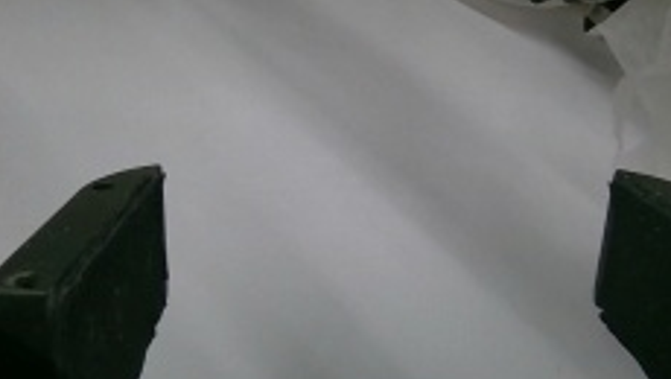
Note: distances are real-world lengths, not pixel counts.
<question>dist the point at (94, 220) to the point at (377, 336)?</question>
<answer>About 10.1cm.</answer>
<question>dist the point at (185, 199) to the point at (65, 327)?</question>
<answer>About 12.8cm.</answer>
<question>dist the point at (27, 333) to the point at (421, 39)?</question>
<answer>About 18.0cm.</answer>
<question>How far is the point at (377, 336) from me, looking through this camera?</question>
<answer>About 16.2cm.</answer>
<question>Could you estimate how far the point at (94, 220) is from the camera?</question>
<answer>About 7.5cm.</answer>
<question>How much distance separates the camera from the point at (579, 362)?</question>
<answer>About 15.4cm.</answer>
